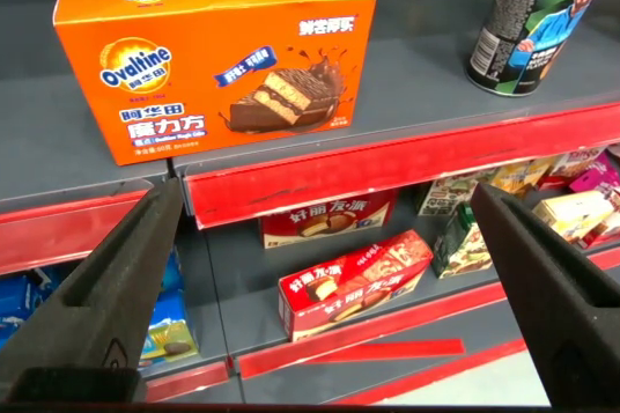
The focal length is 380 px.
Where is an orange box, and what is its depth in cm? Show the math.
Pixel: (218, 72)
Endpoints: (78, 80), (359, 80)
Apparent size = 359 - 78 = 281 px
Actual size ≈ 18.0 cm
Depth = focal length × actual size / apparent size = 380 × 18.0 / 281 = 24.3 cm
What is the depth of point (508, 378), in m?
1.013
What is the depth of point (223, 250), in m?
0.709
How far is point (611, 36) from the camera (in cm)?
42.2
